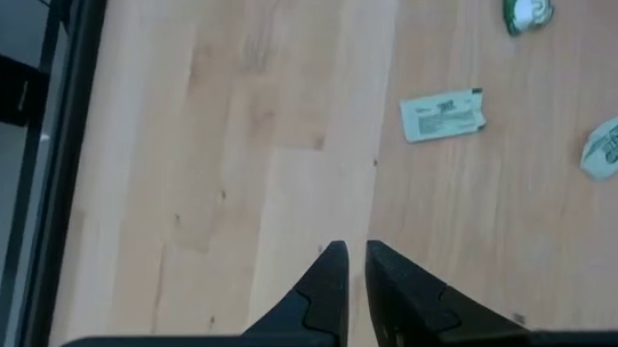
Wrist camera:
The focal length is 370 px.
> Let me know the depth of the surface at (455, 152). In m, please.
0.286m
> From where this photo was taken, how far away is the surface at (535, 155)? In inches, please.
10.7in
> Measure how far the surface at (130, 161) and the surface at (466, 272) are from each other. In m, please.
0.318m
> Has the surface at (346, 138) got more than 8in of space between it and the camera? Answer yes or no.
Yes
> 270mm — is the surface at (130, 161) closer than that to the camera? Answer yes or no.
No
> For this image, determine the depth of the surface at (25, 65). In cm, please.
153.0cm
